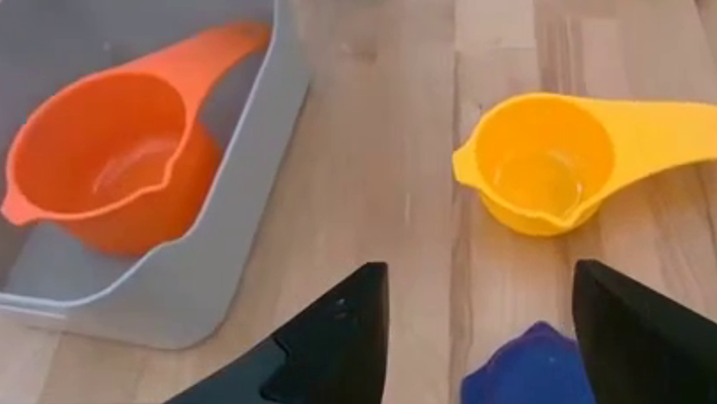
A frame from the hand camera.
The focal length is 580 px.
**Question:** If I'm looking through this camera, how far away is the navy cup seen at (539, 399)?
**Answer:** 0.204m.

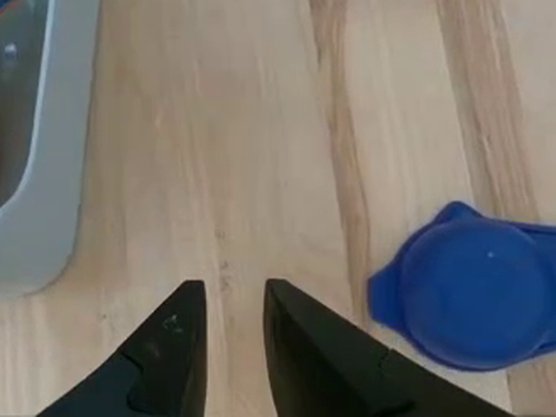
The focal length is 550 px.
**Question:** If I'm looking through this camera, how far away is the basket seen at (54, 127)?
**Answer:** 0.168m.

